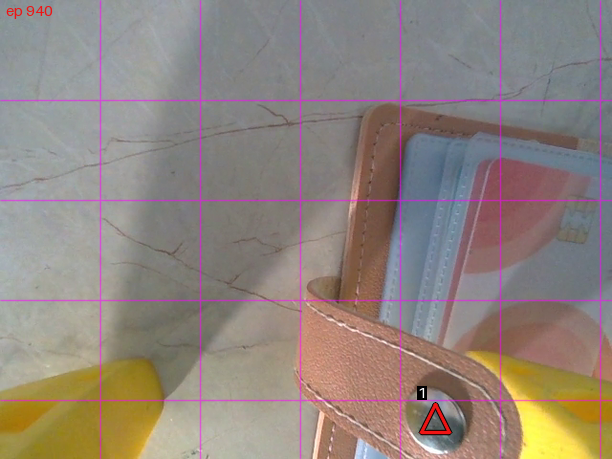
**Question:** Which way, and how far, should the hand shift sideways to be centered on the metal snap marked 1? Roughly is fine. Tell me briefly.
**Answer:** 20 millimeters to the right.

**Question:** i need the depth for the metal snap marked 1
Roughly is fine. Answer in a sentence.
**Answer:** It's 58 millimeters away.

